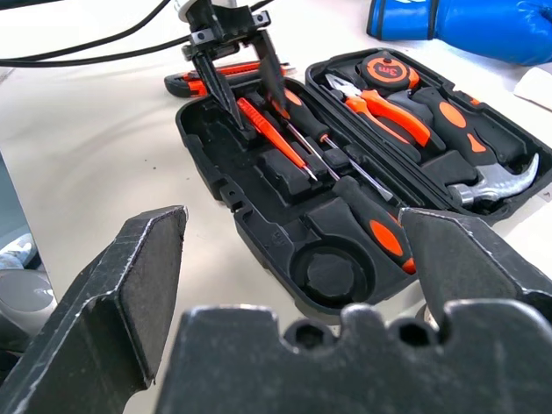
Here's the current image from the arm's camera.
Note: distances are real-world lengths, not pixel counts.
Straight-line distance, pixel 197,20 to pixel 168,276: 27.4 cm.
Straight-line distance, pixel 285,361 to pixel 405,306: 22.0 cm.
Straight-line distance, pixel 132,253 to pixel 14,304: 37.8 cm.
